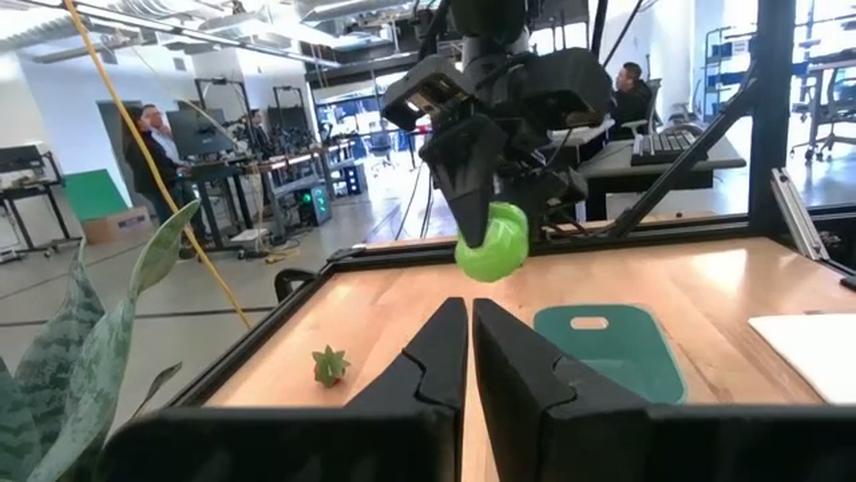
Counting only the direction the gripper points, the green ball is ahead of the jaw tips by 15.9 cm.
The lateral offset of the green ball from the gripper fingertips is 2.6 cm to the right.
